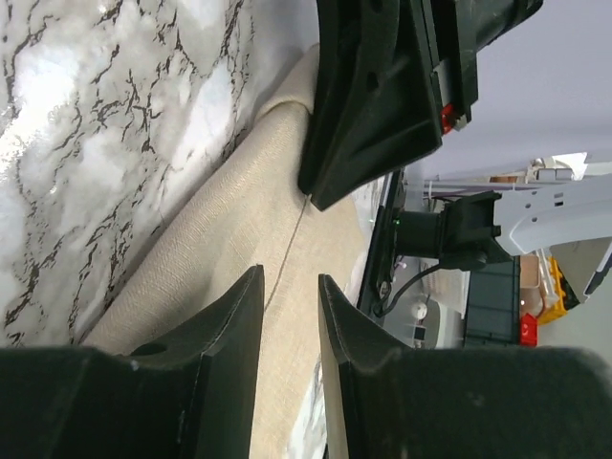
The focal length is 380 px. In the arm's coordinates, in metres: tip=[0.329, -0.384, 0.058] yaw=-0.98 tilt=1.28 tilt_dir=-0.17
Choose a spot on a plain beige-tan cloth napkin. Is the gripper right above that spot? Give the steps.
Plain beige-tan cloth napkin: at (250, 217)
Where the gripper would land: (222, 274)
Gap right in the picture ≈ 0.018 m
Gap up in the picture ≈ 0.024 m
Picture right, in the arm's axes = (cos(yaw), sin(yaw)) = (cos(-0.98), sin(-0.98)) = (0.557, -0.830)
Picture up, in the arm's axes = (-sin(yaw), cos(yaw)) = (0.830, 0.557)
Move = gap right × picture right + gap up × picture up = 0.018 × (0.557, -0.830) + 0.024 × (0.830, 0.557) = (0.030, -0.002) m
New position = tip + move = (0.329, -0.384) + (0.030, -0.002) = (0.359, -0.386) m
Length of the move = √(0.030² + (-0.002)²) = 0.030 m
Lined up (within 0.02 m)? 0.030 ≥ 0.02, so no
